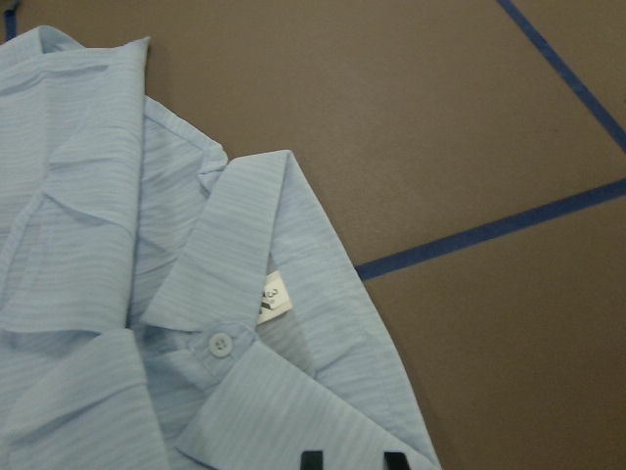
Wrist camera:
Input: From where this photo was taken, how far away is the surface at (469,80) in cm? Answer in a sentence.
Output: The depth is 32.2 cm.
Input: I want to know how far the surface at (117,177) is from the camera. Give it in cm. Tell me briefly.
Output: About 30.2 cm.
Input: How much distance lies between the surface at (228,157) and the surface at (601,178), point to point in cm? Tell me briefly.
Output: Roughly 23.5 cm.
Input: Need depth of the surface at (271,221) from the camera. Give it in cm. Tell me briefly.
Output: About 27.5 cm.
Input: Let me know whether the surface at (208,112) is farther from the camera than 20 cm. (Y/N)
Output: Y.
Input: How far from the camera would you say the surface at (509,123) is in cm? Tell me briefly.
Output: 30.0 cm.
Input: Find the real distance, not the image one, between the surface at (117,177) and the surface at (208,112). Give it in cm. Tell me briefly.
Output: About 8.0 cm, straight-line.
